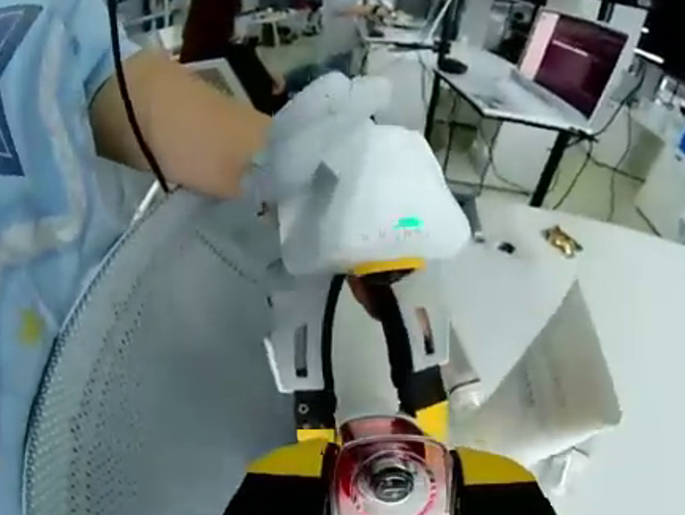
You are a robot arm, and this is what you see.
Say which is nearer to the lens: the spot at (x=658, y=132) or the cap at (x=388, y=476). That would be the cap at (x=388, y=476).
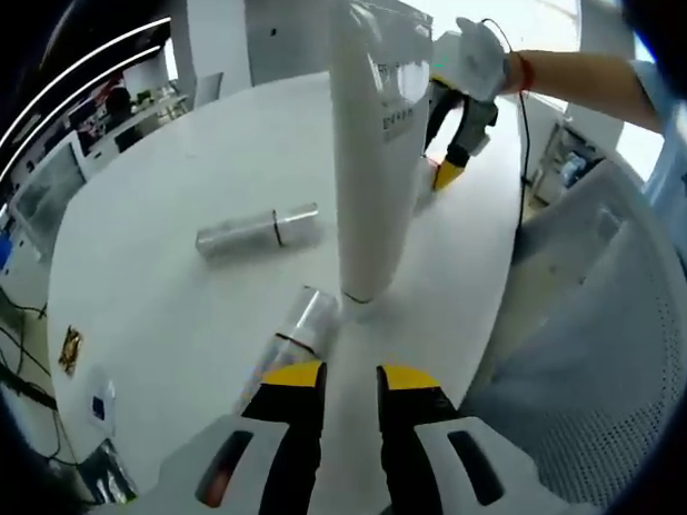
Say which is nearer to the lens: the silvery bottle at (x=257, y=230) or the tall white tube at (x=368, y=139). That would be the tall white tube.
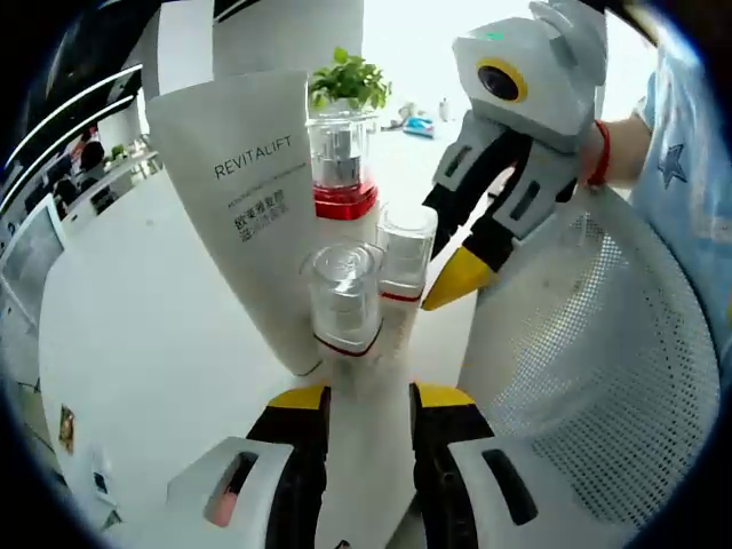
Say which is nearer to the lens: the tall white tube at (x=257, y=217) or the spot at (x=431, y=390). That would be the tall white tube at (x=257, y=217).
